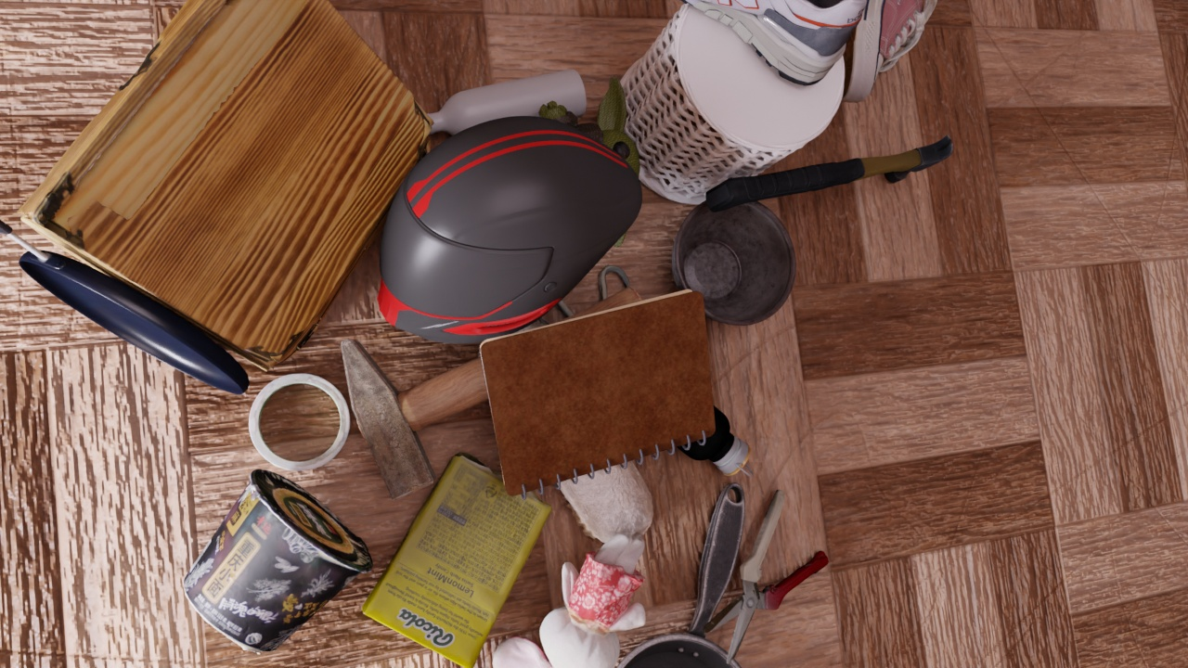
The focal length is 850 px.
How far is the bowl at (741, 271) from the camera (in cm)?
95.6
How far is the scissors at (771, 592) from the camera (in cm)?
93.3
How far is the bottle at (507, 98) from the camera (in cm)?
90.6
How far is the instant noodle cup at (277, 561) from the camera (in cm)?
76.2
